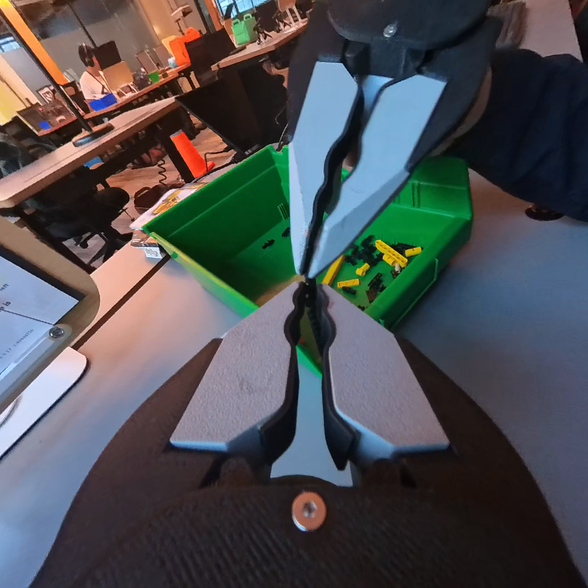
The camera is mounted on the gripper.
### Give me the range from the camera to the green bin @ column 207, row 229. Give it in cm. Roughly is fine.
41

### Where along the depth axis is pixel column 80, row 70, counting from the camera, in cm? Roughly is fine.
544

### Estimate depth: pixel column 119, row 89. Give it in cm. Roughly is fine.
408

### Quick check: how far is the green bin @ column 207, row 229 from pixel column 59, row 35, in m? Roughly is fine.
7.42

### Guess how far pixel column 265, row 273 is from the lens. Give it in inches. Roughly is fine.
15

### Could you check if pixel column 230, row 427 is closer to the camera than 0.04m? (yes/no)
No

